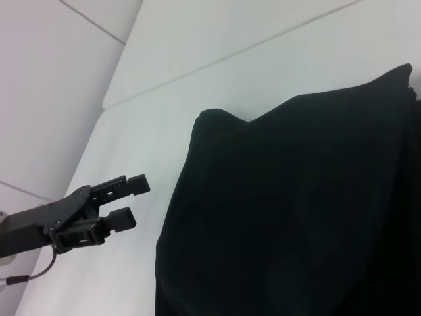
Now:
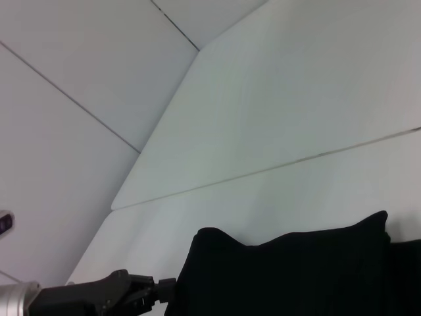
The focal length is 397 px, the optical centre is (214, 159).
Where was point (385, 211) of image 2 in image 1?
[409, 64]
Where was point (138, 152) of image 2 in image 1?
[123, 43]
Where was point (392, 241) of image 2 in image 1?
[418, 98]
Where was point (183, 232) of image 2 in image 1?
[180, 121]
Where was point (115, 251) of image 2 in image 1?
[113, 149]
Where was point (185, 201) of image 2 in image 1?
[179, 89]
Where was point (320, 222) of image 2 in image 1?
[331, 89]
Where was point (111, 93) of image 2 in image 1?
out of view
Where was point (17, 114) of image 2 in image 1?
out of view
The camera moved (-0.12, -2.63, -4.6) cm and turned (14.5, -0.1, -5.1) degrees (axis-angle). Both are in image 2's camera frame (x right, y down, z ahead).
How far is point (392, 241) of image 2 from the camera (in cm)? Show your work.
In image 1: (418, 98)
Lens distortion: small
Corrected for the turn = (418, 98) rotated by (-14.5, 0.1, 5.1) degrees = (419, 217)
Parallax in x = 419 - 392 = 27 px
Pixels from centre = 419 - 214 = 205 px
Depth = (focal length * move right - pixels from centre * move ahead) / parallax = (397 * (-0.12) - 205 * (-4.6)) / 27 = (-47.64 - (-943)) / 27 = 895.36 / 27 = 33.2 cm
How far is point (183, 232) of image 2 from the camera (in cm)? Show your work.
In image 1: (180, 121)
Lens distortion: small
Corrected for the turn = (180, 121) rotated by (-14.5, 0.1, 5.1) degrees = (179, 219)
Parallax in y = 219 - 232 = -13 px
Pixels from centre = 219 - 159 = 60 px
Depth = (focal length * move down - pixels from centre * move ahead) / parallax = (397 * (-2.63) - 60 * (-4.6)) / (-13) = (-1044.11 - (-276)) / (-13) = -768.11 / (-13) = 59.1 cm
